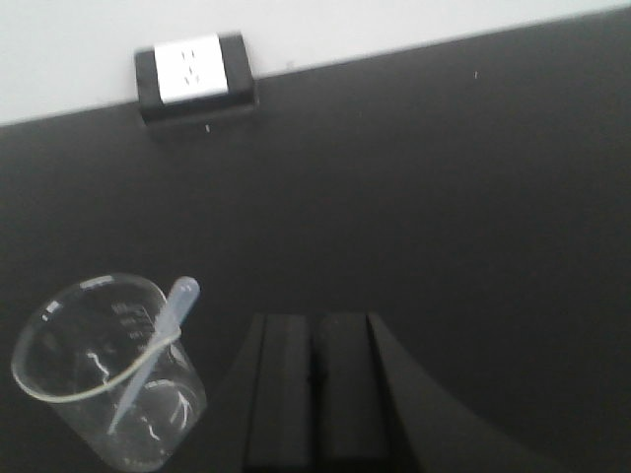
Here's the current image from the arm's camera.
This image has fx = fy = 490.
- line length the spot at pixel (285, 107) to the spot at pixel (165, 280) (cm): 30
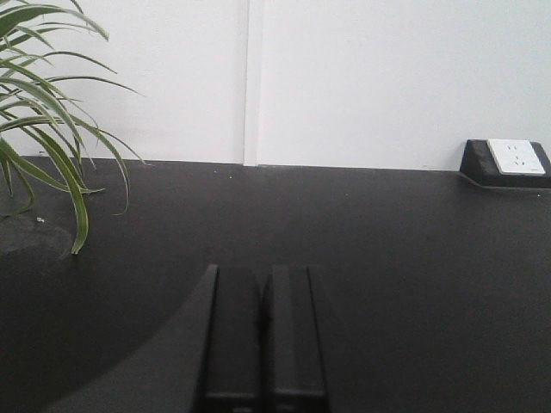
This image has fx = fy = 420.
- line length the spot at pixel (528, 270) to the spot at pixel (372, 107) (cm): 42
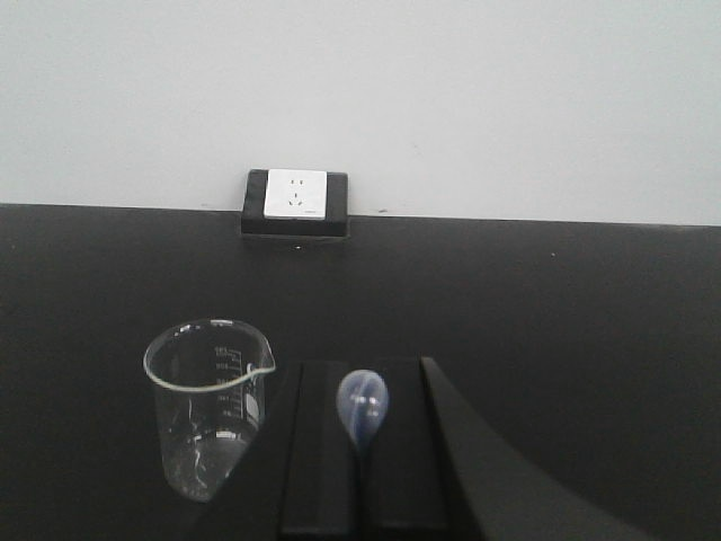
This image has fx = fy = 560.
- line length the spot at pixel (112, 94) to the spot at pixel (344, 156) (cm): 33
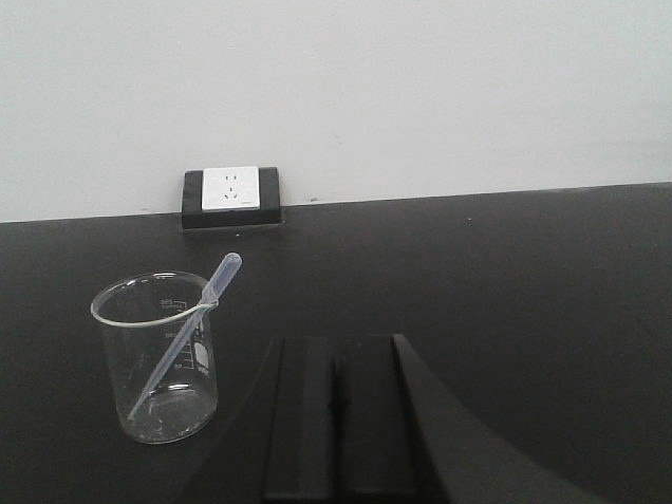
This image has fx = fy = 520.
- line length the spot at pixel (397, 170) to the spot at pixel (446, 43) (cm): 21
